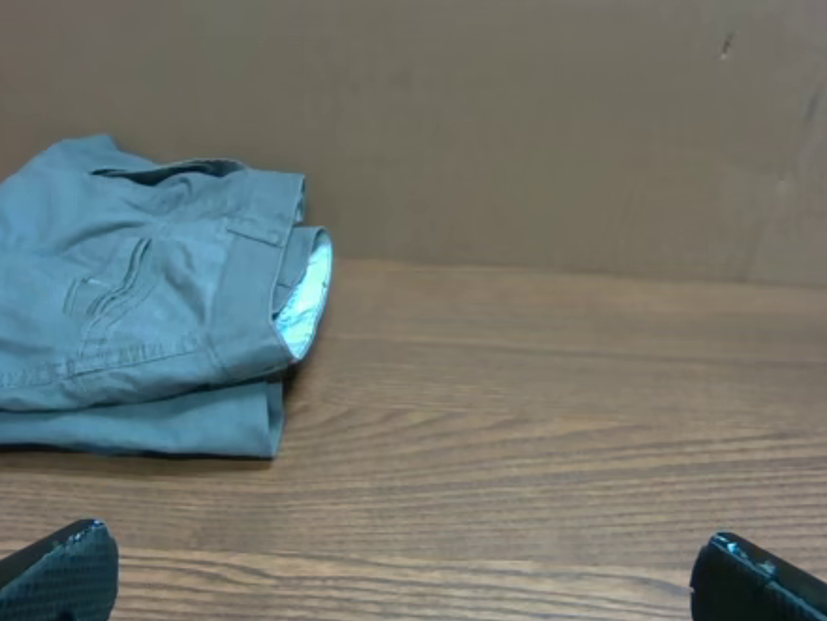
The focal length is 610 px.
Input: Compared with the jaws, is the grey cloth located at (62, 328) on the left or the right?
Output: left
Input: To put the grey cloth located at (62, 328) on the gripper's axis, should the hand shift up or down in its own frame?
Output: down
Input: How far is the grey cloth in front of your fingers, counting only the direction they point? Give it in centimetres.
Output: 22.9
